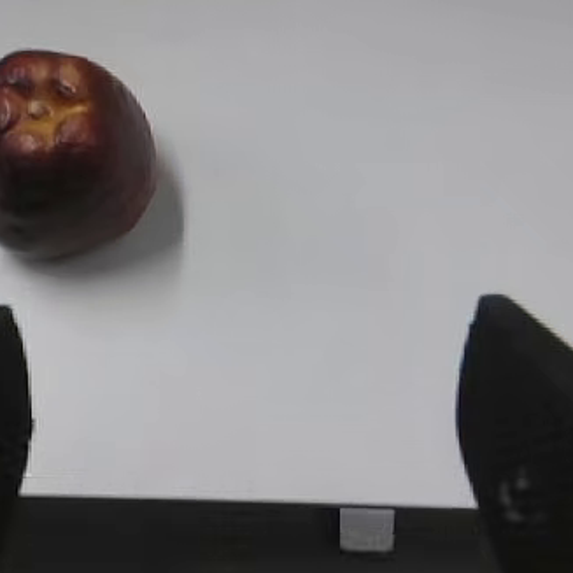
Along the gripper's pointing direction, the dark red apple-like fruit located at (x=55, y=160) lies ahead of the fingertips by 14 cm.
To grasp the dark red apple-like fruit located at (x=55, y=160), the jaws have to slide left.
